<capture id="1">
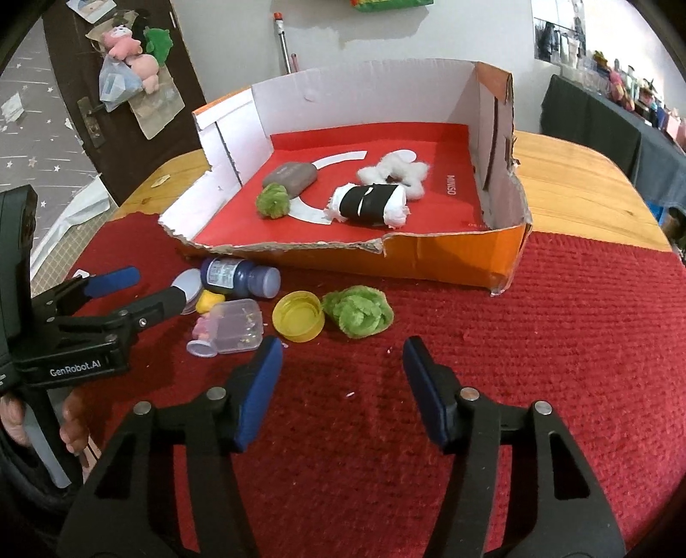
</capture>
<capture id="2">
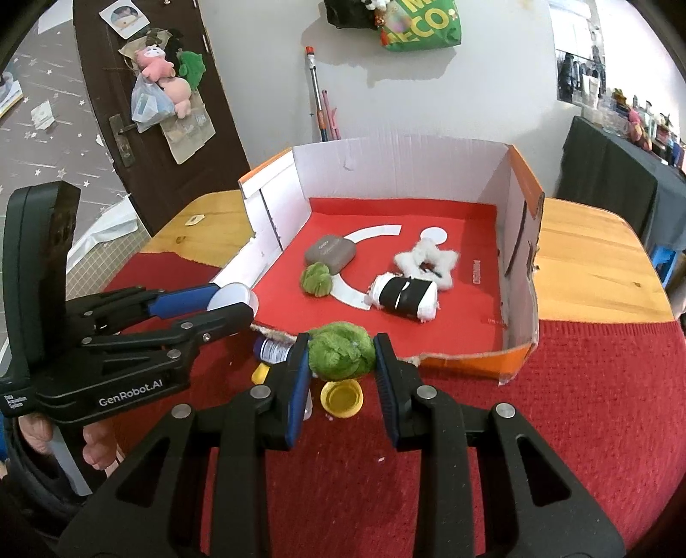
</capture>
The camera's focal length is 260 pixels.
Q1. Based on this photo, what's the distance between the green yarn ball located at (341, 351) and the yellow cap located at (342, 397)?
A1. 0.097m.

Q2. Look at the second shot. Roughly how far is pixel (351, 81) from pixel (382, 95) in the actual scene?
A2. 0.163m.

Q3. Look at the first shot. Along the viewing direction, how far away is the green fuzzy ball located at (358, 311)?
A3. 0.127m.

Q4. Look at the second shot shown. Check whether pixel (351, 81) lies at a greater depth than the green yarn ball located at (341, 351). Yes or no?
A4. Yes.

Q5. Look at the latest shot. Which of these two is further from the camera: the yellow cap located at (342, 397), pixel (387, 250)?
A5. Pixel (387, 250).

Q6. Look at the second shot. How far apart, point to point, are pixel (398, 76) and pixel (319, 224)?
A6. 1.024m.

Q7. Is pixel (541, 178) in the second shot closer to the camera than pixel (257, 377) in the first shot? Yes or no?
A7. No.

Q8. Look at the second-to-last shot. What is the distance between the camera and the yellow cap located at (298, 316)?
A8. 0.158m.

